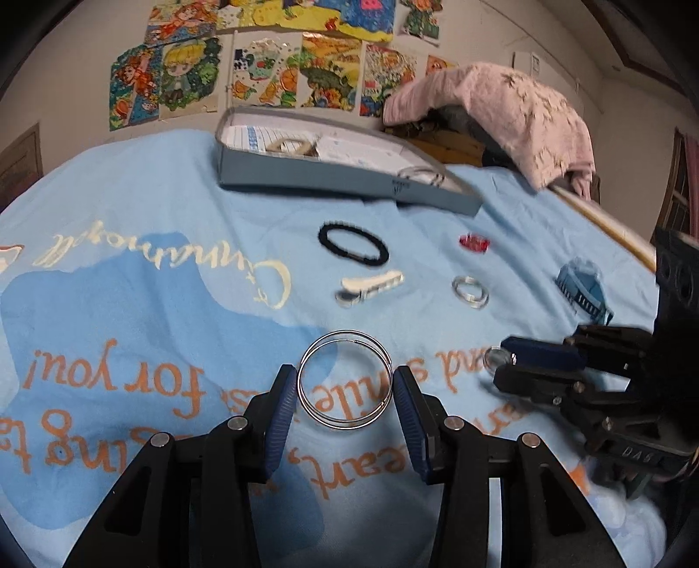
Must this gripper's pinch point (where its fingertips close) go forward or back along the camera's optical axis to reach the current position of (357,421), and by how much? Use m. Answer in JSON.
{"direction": "back", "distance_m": 0.021}

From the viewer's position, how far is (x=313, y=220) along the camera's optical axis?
219 mm

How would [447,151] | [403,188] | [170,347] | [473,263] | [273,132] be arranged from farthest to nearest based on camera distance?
1. [447,151]
2. [273,132]
3. [403,188]
4. [473,263]
5. [170,347]

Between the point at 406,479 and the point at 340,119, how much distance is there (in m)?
1.231

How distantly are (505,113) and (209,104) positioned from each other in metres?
1.021

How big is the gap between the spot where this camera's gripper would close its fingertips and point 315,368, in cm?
1.5

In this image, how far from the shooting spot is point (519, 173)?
0.468m

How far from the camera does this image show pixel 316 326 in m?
0.146

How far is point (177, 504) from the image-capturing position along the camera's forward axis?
4.7 cm

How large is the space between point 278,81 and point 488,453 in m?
1.208

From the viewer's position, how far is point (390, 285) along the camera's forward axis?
18.0cm

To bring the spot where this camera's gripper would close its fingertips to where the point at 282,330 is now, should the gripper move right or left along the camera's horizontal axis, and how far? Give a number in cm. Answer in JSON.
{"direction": "left", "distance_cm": 3.3}

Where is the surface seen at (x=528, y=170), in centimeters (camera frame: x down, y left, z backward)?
(-28.8, -39.1, -42.5)

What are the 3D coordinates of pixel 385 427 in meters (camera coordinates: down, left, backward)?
(0.054, -0.017, -0.109)

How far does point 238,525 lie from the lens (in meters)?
0.039

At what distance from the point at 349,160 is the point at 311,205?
15.1 cm

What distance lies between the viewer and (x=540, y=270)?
0.239 m

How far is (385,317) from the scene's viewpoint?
0.155 meters

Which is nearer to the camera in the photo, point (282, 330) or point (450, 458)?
point (450, 458)

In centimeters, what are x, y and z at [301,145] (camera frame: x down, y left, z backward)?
(-15.9, 4.5, -23.3)

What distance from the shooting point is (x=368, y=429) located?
108mm

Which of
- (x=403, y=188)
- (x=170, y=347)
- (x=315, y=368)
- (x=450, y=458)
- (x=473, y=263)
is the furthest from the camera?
(x=403, y=188)

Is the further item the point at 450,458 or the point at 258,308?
the point at 258,308

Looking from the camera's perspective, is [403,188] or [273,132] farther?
[273,132]

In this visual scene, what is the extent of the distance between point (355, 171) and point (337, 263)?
113mm

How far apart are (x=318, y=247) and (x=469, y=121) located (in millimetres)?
707

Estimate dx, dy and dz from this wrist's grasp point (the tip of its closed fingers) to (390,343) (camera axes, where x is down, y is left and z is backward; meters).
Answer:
(-0.014, -0.024, -0.010)
